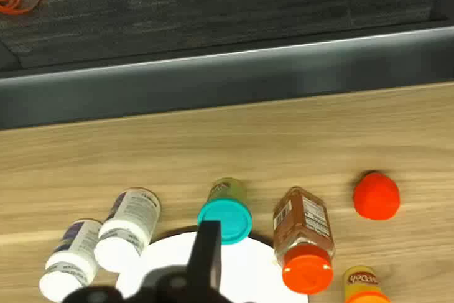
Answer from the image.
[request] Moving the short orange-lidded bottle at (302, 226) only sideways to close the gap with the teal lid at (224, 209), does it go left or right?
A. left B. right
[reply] A. left
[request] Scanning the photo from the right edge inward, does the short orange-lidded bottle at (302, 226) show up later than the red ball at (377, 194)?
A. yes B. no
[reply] A. yes
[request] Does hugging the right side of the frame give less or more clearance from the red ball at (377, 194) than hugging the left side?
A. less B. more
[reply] A. less
